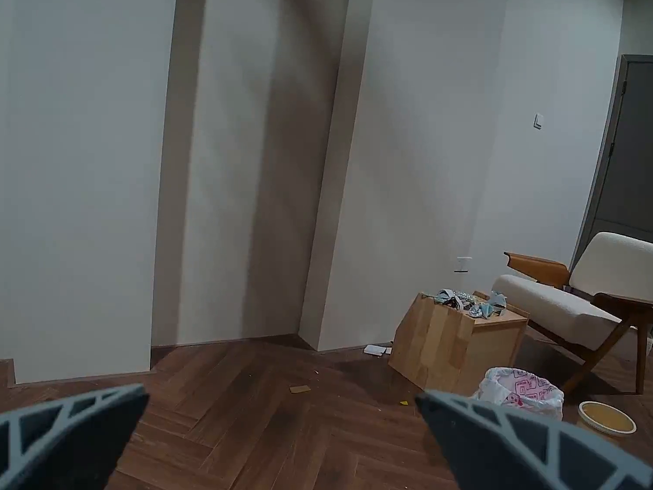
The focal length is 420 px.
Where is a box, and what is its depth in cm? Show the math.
Position in the image: (446, 351)
Edges: (395, 334), (516, 355)
Size in the image = sqrt((516 - 395)**2 + (355 - 334)**2) = 123 px
Physical size ~ 52.5 cm
Depth = focal length * physical size / size in the image = 420 * 52.5 / 123 = 179.3 cm
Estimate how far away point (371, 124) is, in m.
1.82
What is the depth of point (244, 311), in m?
2.01
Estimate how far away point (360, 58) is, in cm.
173.0
